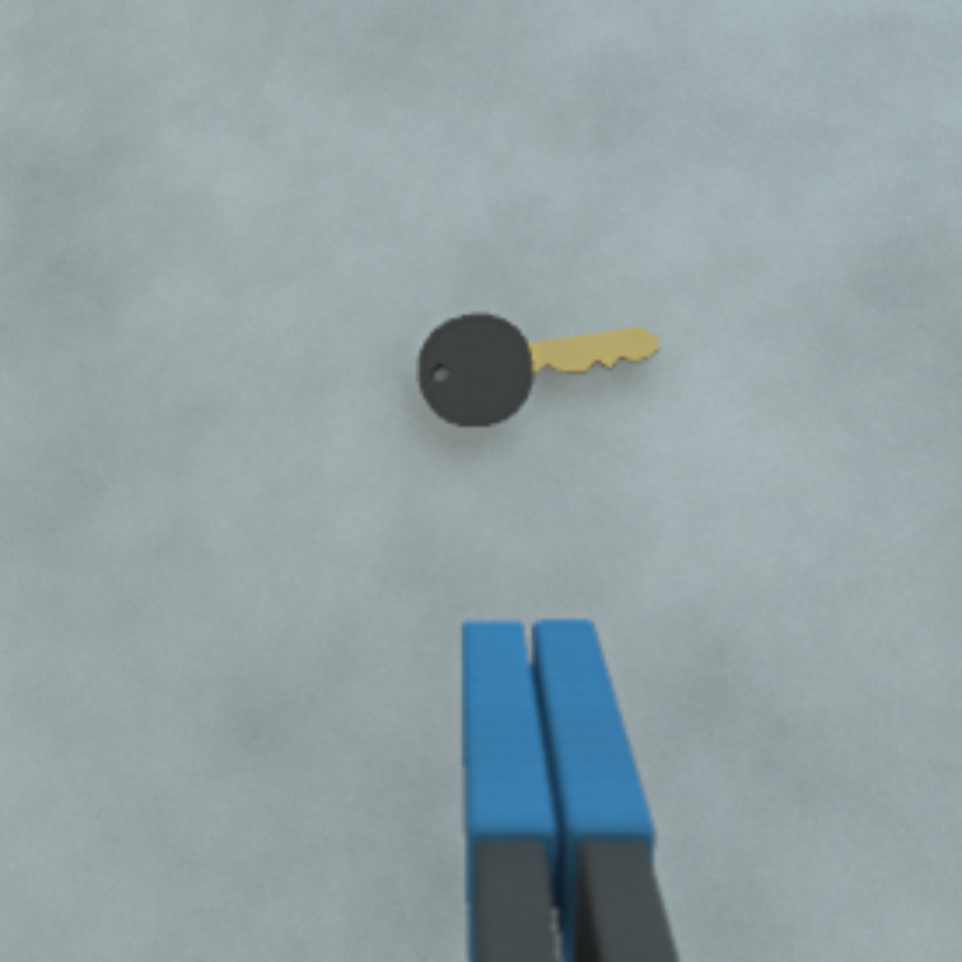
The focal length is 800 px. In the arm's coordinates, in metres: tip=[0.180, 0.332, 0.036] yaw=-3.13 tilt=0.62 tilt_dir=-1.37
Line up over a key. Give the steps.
Key: at (508, 365)
Spot straight below the gripper: (538, 660)
Error right in the picture ~ -0.004 m
Error up in the picture ~ 0.063 m
Picture right, in the arm's axes = (cos(yaw), sin(yaw)) = (cos(-3.13), sin(-3.13)) = (-1.000, -0.012)
Picture up, in the arm's axes = (-sin(yaw), cos(yaw)) = (0.012, -1.000)
Move = error right * picture right + error up * picture up = -0.004 * (-1.000, -0.012) + 0.063 * (0.012, -1.000) = (0.005, -0.063) m
New position = tip + move = (0.180, 0.332) + (0.005, -0.063) = (0.185, 0.269) m
Distance to move = sqrt(0.005**2 + (-0.063)**2) = 0.063 m
Lined up before moving (within 0.02 m)? 0.063 >= 0.02, so no
